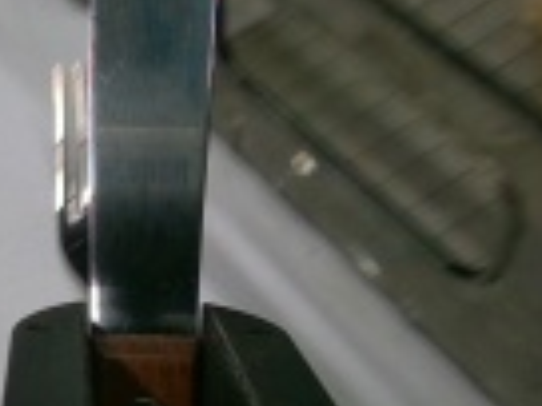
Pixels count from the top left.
Find the distance between the surface at column 1, row 308 and the camera. I need it in centimeters. Roughly is fine.
Answer: 21 centimetres
Say the depth of the surface at column 376, row 360. I need it in centimeters. Roughly is fine.
Answer: 20 centimetres
Given 10 centimetres, is the surface at column 237, row 169 nearer the camera than that? Return a boolean.
Answer: false
Would you say the surface at column 129, row 208 is behind the surface at column 17, row 73, depth-wise, from the camera's view? Return a boolean.
Answer: false
Compute the depth of the surface at column 109, row 9 in camera coordinates. I need it in centimeters. Roughly is fine.
Answer: 9 centimetres
